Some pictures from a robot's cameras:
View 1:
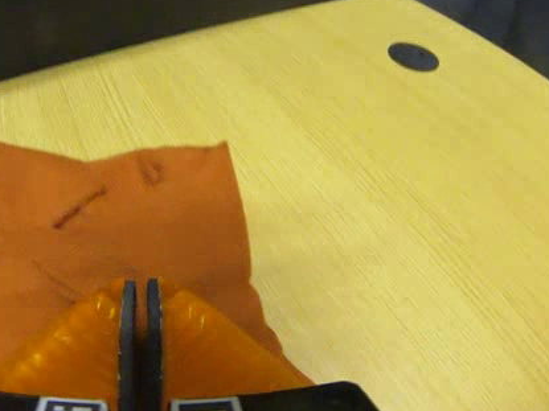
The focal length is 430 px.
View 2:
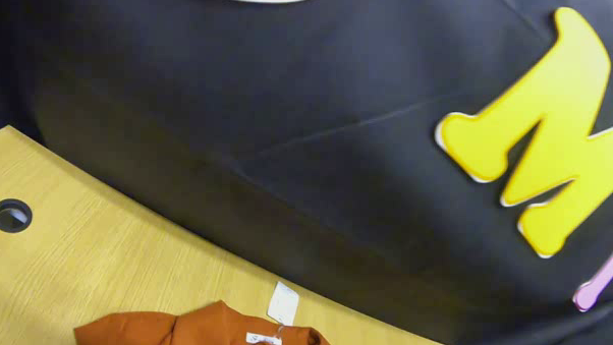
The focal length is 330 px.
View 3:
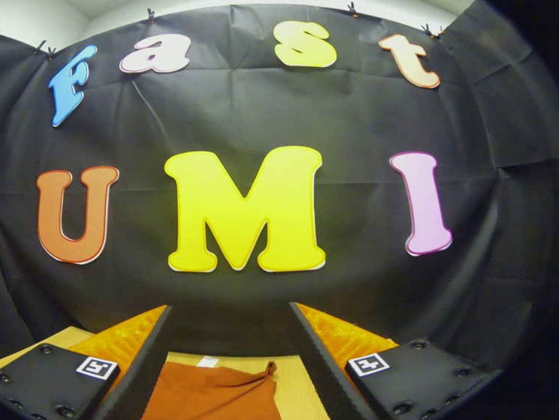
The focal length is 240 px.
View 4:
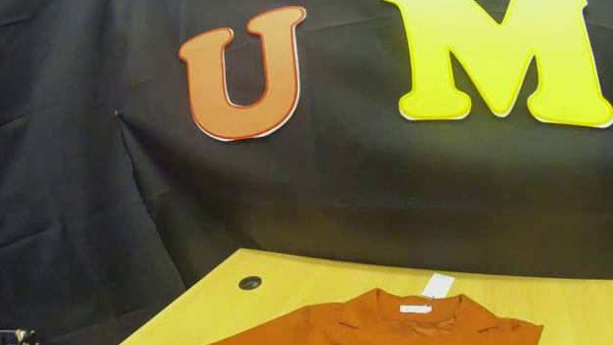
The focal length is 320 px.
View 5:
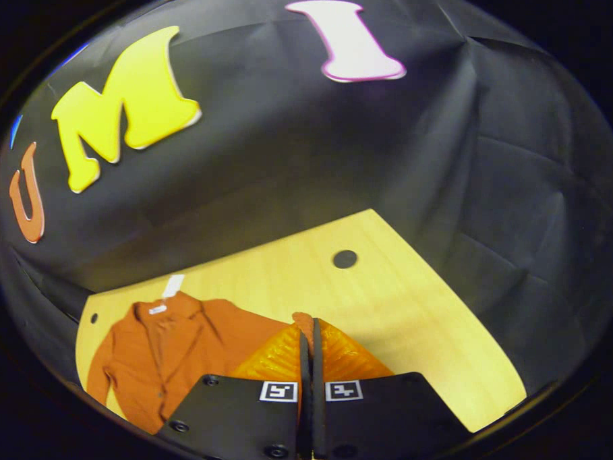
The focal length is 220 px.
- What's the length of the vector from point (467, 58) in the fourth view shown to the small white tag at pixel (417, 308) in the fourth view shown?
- About 19.3 inches
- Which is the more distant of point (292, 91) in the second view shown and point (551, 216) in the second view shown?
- Point (551, 216) in the second view shown
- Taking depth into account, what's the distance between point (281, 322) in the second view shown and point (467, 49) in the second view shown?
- About 19.1 inches
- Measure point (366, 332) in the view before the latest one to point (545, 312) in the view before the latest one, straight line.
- About 13.6 inches
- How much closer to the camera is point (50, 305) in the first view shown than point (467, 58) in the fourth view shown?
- 9.3 inches
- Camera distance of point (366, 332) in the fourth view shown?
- About 17.3 inches
